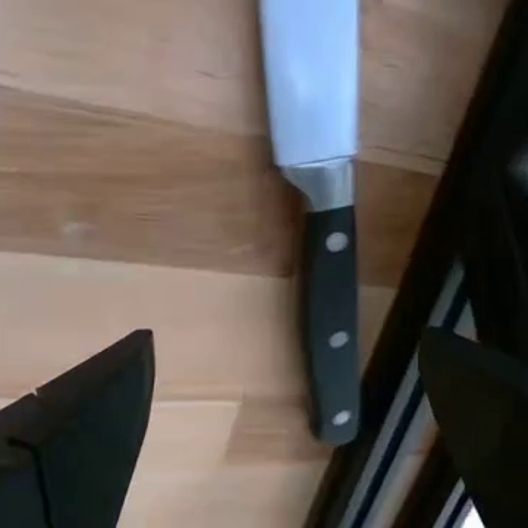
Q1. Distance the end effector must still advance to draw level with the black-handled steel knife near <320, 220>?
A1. 5.9 cm

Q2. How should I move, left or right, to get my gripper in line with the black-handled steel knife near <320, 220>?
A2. right

